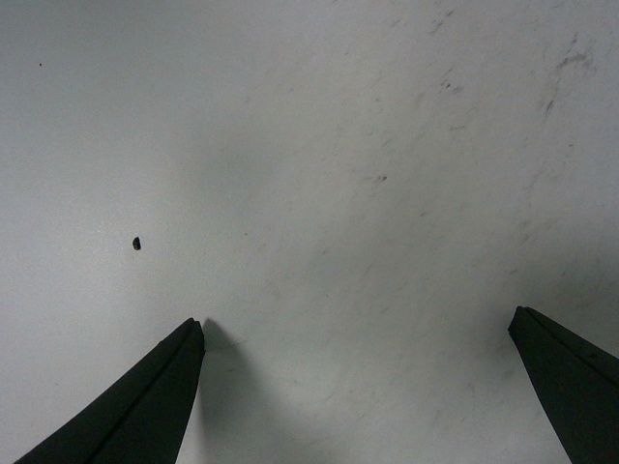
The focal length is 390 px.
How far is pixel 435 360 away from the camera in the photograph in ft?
0.342

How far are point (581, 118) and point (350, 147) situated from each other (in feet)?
0.219

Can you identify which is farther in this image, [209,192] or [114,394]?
[209,192]

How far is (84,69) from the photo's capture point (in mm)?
114

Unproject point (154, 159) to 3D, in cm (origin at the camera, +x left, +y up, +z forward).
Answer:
(4.4, 2.2, 11.0)

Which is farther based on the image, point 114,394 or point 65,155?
point 65,155

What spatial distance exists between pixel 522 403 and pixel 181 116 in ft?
0.407

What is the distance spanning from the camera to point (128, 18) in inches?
4.53

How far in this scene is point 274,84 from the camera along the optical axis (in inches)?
4.39

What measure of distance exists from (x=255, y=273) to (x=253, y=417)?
0.039m

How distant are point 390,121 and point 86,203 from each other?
0.090m

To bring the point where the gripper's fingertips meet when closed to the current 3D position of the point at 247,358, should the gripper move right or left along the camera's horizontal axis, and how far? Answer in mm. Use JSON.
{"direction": "left", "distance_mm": 25}

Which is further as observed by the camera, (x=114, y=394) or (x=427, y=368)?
(x=427, y=368)

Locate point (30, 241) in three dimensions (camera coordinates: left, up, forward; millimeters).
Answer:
(80, -1, 109)

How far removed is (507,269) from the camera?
0.347 ft

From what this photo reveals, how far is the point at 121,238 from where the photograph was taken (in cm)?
10.8

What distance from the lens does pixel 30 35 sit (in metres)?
0.116

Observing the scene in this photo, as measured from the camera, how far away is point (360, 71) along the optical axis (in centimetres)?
11.2

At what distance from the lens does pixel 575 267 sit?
4.13 inches

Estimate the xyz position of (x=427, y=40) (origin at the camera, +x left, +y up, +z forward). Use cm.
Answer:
(-3.4, 5.8, 11.2)

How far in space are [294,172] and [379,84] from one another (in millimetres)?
36

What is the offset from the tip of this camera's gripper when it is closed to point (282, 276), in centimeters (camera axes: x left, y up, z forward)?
(1.5, 1.1, 0.6)

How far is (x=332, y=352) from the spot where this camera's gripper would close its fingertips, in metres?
0.010

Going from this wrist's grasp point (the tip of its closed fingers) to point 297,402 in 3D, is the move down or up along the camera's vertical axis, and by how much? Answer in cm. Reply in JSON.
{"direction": "down", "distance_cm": 2.2}

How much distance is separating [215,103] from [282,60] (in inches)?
0.93
